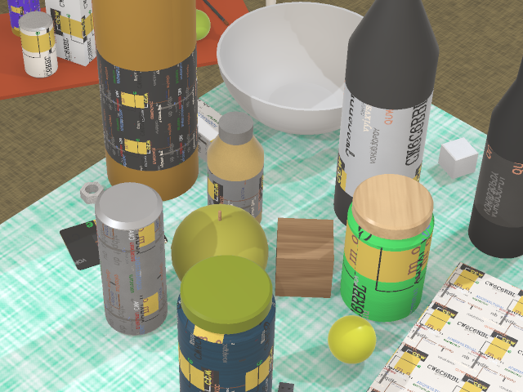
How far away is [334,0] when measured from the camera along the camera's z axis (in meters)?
2.66

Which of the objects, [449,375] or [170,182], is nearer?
[449,375]

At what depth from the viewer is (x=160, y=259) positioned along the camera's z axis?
3.171 feet

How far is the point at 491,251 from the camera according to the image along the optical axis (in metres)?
1.09

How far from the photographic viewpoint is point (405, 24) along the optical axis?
3.160ft

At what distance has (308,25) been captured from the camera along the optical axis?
126.3cm

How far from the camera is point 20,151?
2.28m

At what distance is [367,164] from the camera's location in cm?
104.9

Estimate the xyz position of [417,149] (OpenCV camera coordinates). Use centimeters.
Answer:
(13.5, -4.0, 104.9)

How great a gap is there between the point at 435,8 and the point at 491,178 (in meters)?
1.67

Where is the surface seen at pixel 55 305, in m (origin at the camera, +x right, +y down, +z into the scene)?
(-0.177, 0.094, 1.036)

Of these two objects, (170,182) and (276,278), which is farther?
(170,182)

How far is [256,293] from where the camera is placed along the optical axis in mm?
853

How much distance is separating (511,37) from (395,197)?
1696 millimetres

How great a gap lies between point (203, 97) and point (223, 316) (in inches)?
17.68

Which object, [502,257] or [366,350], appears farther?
[502,257]

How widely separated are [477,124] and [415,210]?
1444mm
